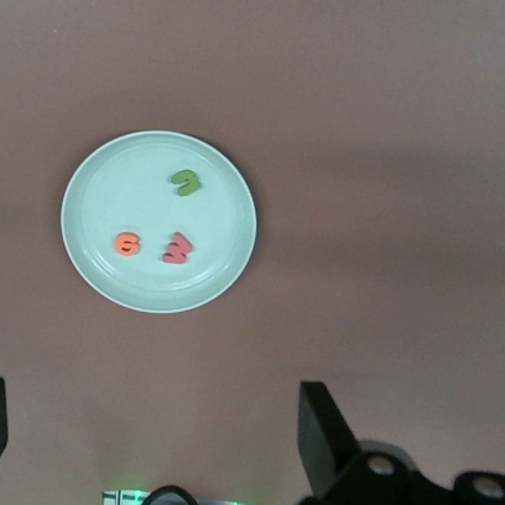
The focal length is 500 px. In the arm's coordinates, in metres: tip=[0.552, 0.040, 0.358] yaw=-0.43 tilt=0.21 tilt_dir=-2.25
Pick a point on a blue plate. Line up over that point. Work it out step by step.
Blue plate: at (123, 192)
Where the gripper would land: (193, 159)
Gap right in the image ≈ -0.073 m
Gap up in the image ≈ -0.036 m
Image right, in the arm's axes = (cos(yaw), sin(yaw)) = (cos(-0.43), sin(-0.43)) = (0.909, -0.417)
Image up, in the arm's axes = (-sin(yaw), cos(yaw)) = (0.417, 0.909)
Move = gap right × image right + gap up × image up = -0.073 × (0.909, -0.417) + (-0.036) × (0.417, 0.909) = (-0.081, -0.002) m
New position = tip + move = (0.552, 0.040) + (-0.081, -0.002) = (0.471, 0.038) m
Length of the move = √((-0.081)² + (-0.002)²) = 0.081 m
Lined up before moving (within 0.02 m)? 0.081 ≥ 0.02, so no
